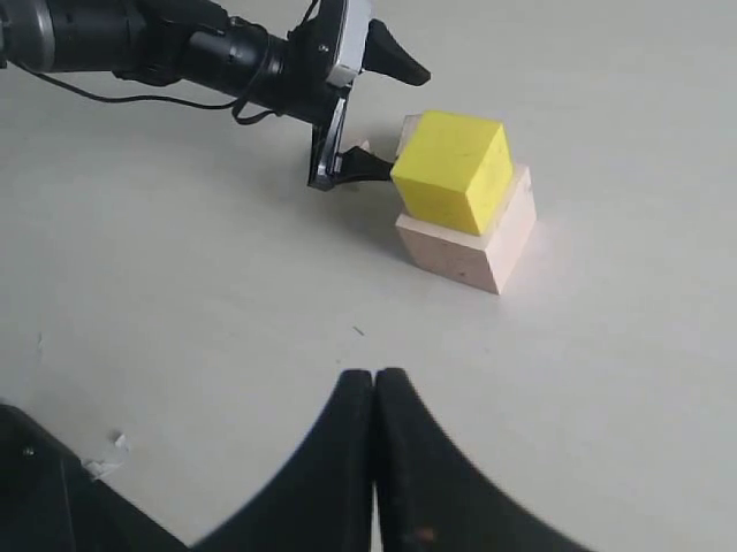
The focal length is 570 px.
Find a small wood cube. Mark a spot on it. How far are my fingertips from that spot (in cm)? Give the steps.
Where the fingertips would meet: at (374, 413), depth ≈ 12.0 cm
Small wood cube: at (479, 261), depth ≈ 43.7 cm
Ahead = object depth − fingertip depth = 43.7 − 12.0 = 31.7 cm
Right of the fingertips ≈ 8.5 cm
Down from the fingertips ≈ -2.8 cm
Total distance = √(ahead² + right² + down²) = √(31.7² + 8.5² + (-2.8)²) = 32.9 cm
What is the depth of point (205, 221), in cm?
64.0
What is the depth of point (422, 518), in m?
0.067
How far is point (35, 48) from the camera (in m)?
0.375
